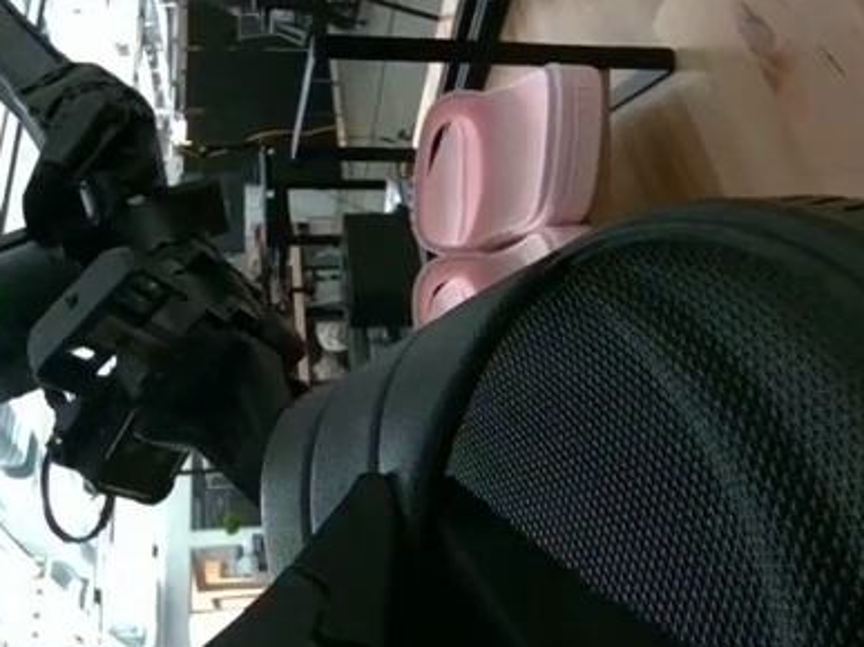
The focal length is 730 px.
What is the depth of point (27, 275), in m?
0.302
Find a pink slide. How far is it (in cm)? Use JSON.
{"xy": [514, 137], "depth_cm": 40.8}
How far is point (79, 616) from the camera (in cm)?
425.8
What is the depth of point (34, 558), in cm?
403.8
